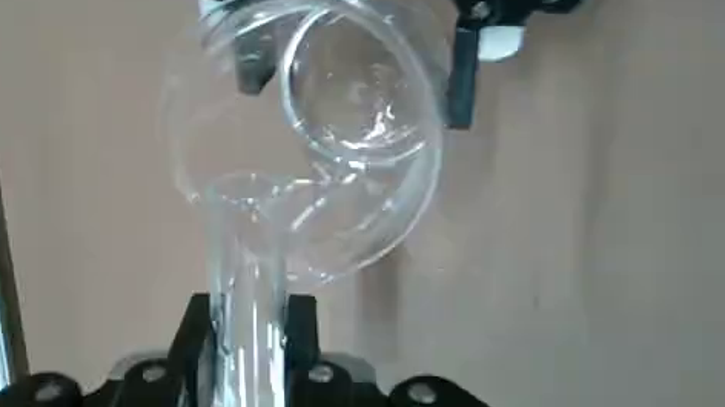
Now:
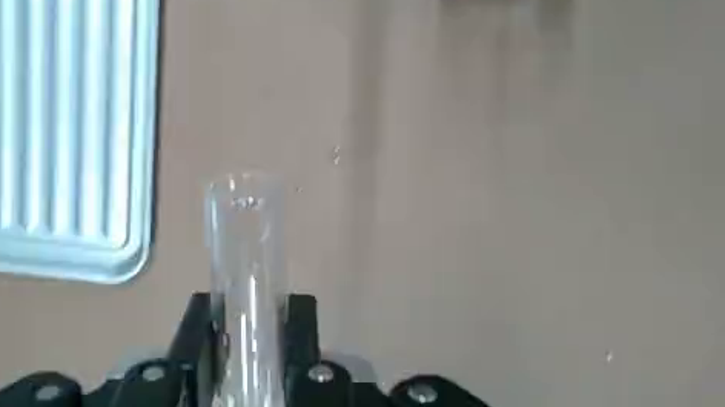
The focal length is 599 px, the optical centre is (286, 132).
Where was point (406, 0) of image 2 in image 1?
hidden
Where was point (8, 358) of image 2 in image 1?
out of view
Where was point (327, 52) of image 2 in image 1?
[180, 245]
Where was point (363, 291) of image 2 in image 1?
out of view
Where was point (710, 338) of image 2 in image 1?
out of view
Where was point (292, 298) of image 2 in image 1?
on the gripper
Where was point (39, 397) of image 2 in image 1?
on the gripper
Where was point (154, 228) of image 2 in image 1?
out of view
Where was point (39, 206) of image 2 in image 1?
out of view
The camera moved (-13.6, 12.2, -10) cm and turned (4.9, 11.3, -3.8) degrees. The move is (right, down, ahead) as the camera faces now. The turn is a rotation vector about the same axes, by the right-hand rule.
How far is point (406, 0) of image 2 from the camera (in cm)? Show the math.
In image 1: hidden, so can't triangulate
Depth: about 35.8 cm
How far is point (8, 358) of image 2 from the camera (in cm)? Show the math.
In image 1: out of view, so can't triangulate
Depth: about 41.9 cm
